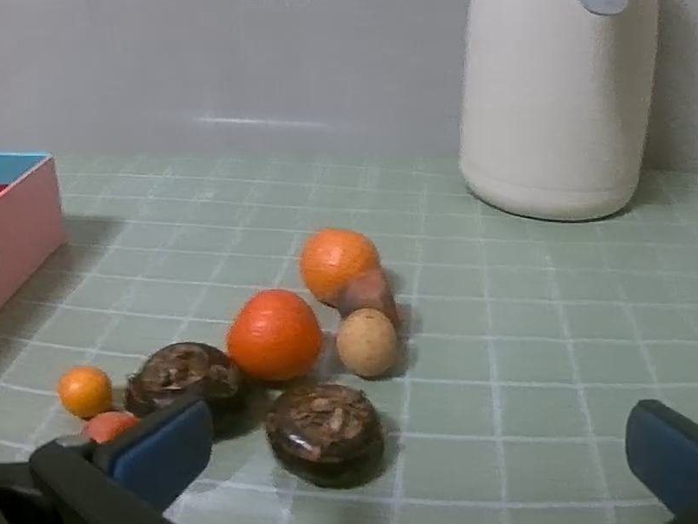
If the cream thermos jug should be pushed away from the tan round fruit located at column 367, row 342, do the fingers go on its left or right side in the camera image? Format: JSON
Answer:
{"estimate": "left"}
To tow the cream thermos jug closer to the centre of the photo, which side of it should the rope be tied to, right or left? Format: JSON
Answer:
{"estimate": "left"}
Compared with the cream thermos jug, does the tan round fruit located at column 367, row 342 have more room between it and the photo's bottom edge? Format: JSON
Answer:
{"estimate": "no"}
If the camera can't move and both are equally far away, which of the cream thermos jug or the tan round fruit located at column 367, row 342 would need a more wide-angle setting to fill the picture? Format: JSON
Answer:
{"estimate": "the cream thermos jug"}
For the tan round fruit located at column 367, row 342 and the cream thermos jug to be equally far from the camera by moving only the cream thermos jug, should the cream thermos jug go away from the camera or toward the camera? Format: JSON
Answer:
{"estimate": "toward the camera"}
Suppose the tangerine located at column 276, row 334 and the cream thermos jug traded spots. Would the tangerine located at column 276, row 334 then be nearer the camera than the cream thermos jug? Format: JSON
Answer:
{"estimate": "no"}
